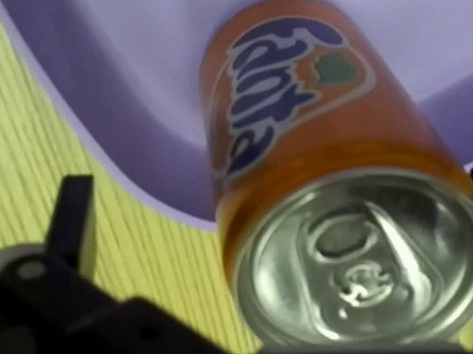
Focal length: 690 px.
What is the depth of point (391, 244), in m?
0.138
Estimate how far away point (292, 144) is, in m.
0.151
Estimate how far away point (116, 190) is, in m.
0.262
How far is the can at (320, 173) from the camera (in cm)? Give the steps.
Real size ≈ 5.2 cm
Edges: (213, 187), (452, 157)
Size in pixels = √((452 − 213)² + (187 − 157)²) = 241 px
Distance from the camera = focal length × real size ÷ size in pixels = 690 × 5.2 ÷ 241 = 14.9 cm
